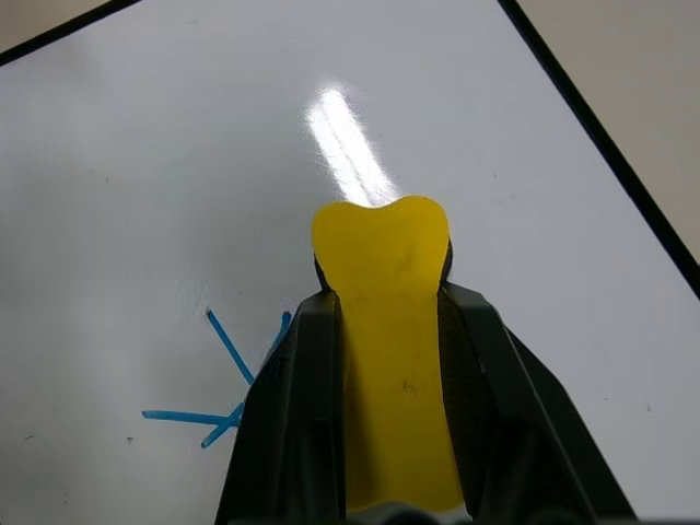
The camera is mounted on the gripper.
Distance of the yellow eraser at 381,251 from the lens? Roughly is fine.
=> roughly 9 centimetres
Using depth, how far is the point at 406,471 from the yellow eraser at 381,251? Roughly is fine.
=> roughly 5 centimetres
What is the distance between the point at 524,16 and the point at 551,421, measured point to point? Roughly is fine.
=> roughly 12 centimetres
What's the range from the camera to the point at 551,421? Roughly is fine.
=> roughly 6 centimetres
For this image, determine the depth of the point at 677,261. Roughly is fine.
=> roughly 11 centimetres
Ranking the point at 406,471 and the point at 524,16 by distance from the camera, which comes out farther?
=> the point at 524,16
dist the point at 84,326 to the point at 679,418? Roughly is fine.
=> roughly 16 centimetres
